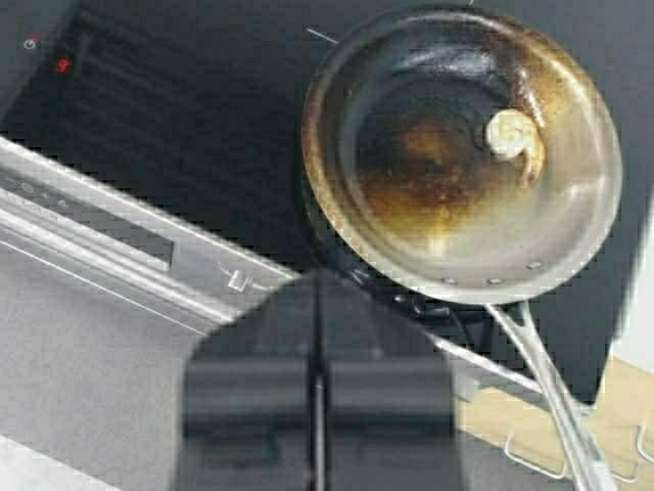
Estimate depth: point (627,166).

about 48.0cm

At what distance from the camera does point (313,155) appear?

about 38.8cm

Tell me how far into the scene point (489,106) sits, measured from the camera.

about 44.5cm

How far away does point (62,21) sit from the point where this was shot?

about 44.3cm

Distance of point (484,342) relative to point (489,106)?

about 15.5cm

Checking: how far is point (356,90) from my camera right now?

about 42.2cm

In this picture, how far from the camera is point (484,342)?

about 42.2cm

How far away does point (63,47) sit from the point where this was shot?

about 43.7cm

